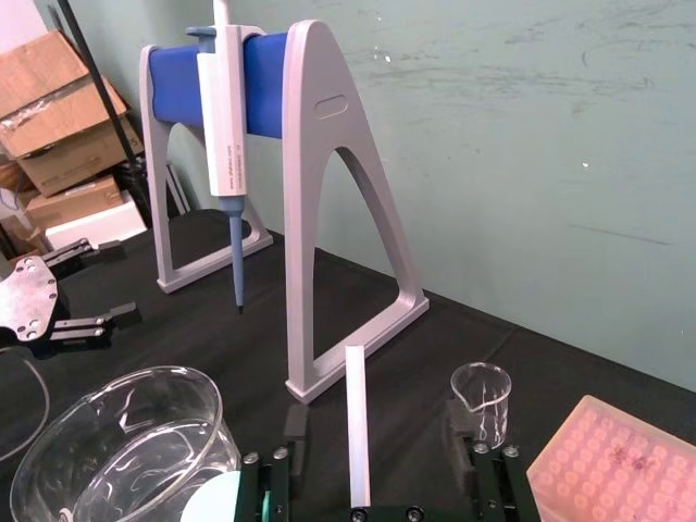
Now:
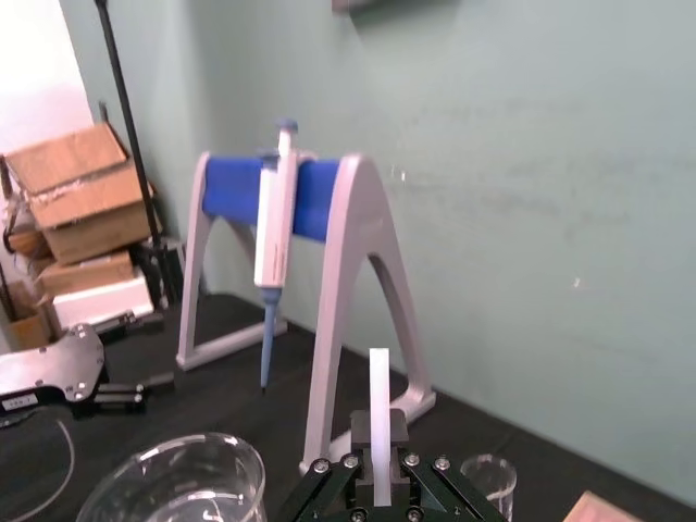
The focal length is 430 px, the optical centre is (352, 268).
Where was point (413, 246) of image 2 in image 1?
[404, 141]
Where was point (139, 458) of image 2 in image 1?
[90, 398]
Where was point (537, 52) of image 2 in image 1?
out of view
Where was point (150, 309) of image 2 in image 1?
[143, 233]
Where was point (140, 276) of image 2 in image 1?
[129, 200]
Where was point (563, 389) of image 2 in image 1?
[567, 283]
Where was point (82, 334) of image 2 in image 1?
[31, 269]
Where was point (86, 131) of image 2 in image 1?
[37, 41]
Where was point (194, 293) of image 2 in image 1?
[162, 212]
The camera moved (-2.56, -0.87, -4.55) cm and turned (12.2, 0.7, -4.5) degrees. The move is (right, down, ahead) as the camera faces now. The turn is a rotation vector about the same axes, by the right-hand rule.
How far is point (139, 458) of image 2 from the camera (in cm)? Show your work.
In image 1: (90, 398)
Lens distortion: small
Corrected for the turn = (90, 398) rotated by (-12.2, -0.7, 4.5) degrees = (45, 484)
Shift in x = 45 - 139 = -94 px
Pixels from centre = 45 - 352 = -307 px
Depth = (focal length × move right - pixels from centre × move ahead) / shift = (430 × (-2.56) - (-307) × (-4.55)) / (-94) = (-1100.8 - 1396.85) / (-94) = -2497.65 / (-94) = 26.6 cm
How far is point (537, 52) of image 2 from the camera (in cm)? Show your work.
In image 1: out of view, so can't triangulate
Depth by eye ≈ 55.8 cm
